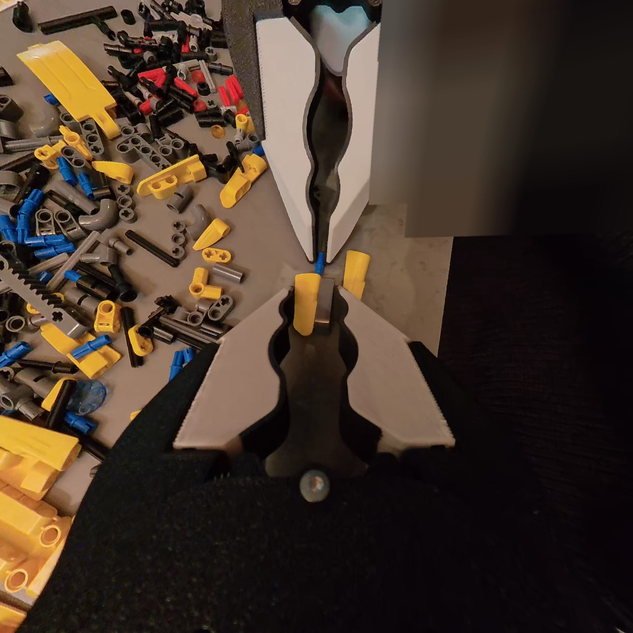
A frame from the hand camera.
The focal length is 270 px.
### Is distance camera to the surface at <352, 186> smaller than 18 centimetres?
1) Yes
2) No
1)

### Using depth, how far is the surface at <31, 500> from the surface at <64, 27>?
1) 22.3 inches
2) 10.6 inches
2)

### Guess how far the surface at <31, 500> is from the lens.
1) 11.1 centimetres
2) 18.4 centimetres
1)

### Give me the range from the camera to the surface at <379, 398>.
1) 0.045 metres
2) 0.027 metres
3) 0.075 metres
3)

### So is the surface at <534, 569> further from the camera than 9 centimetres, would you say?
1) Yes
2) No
2)

